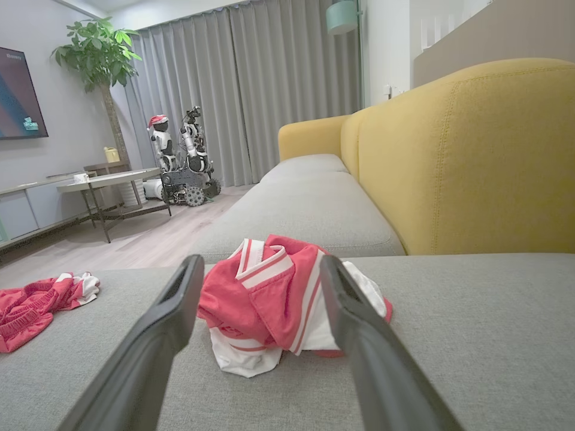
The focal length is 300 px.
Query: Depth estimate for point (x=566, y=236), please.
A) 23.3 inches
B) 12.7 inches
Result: A)
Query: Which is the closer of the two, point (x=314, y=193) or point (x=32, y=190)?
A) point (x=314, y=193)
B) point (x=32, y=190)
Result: A)
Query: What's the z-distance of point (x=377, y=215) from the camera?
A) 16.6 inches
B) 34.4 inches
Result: B)
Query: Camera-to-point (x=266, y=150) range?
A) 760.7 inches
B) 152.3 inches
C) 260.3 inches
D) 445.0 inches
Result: B)
